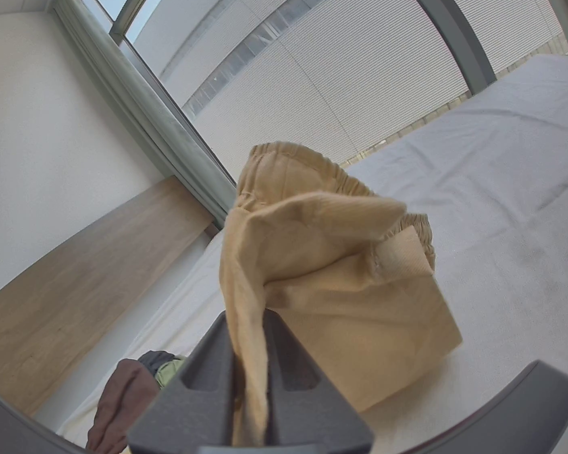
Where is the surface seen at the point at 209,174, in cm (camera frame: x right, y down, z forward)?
(-41.2, -29.0, 107.9)

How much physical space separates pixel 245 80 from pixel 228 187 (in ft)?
1.97

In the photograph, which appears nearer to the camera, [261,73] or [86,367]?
[86,367]

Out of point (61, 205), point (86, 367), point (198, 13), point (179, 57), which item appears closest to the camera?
point (86, 367)

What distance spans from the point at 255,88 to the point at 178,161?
59.1 cm

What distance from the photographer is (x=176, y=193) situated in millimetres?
1123

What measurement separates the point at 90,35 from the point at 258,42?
113.7 cm

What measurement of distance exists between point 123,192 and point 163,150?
339 millimetres

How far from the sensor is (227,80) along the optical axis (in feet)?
3.02

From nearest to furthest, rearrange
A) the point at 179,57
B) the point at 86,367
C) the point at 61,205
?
the point at 86,367 < the point at 61,205 < the point at 179,57

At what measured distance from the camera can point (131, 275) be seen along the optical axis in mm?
764

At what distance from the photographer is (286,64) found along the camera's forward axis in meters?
0.82

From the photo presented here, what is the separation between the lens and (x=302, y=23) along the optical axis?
698 mm

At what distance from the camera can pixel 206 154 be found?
107.6cm

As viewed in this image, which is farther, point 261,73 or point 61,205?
point 261,73

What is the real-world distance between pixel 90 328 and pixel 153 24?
5.537 feet

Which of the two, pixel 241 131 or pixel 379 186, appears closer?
pixel 379 186

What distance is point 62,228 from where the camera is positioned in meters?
0.59

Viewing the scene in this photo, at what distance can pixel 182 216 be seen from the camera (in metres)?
1.10

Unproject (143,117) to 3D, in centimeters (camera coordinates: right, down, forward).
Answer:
(-79.9, -62.3, 92.5)

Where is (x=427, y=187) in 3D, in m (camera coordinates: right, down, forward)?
(0.337, -0.081, 0.441)

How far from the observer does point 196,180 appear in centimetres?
111.4

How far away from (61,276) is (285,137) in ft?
3.95
